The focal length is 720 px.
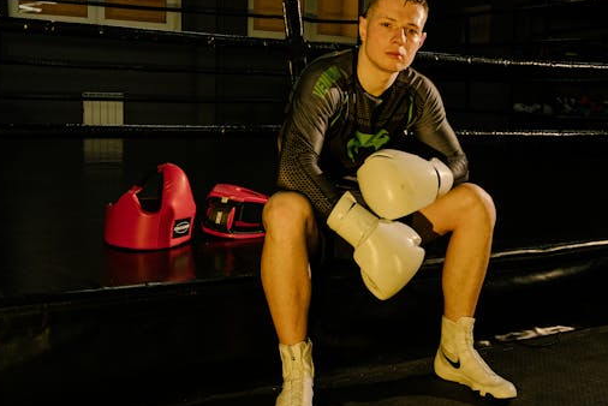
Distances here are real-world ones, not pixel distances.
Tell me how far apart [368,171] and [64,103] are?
189 inches

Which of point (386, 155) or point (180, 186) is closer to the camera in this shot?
point (386, 155)

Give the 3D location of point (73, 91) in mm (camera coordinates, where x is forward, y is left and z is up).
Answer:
(5652, 1760, 855)

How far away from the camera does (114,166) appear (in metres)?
3.42

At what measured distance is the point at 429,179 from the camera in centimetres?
128

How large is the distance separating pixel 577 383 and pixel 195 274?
83 centimetres

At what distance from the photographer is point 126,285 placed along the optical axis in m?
1.34

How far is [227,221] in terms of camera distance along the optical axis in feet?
5.68

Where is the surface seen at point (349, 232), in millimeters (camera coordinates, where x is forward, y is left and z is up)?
(1262, -80, -52)

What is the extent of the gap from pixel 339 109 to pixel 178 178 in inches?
16.9

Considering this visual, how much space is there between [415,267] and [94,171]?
225cm

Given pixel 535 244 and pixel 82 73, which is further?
pixel 82 73

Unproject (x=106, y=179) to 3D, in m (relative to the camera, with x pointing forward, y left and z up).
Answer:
(2.88, 0.77, 0.09)

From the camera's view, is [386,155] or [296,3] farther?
[296,3]

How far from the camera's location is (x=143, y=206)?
169cm

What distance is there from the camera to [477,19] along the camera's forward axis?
259 inches

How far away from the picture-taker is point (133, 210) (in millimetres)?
1600

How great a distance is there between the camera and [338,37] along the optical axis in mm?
6718

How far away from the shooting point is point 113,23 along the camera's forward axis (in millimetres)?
5812

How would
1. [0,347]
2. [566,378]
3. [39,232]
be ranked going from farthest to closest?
[39,232], [566,378], [0,347]

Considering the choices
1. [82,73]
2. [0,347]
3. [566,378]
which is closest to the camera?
[0,347]

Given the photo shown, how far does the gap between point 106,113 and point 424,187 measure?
4667mm

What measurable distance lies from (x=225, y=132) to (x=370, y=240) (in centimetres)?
46
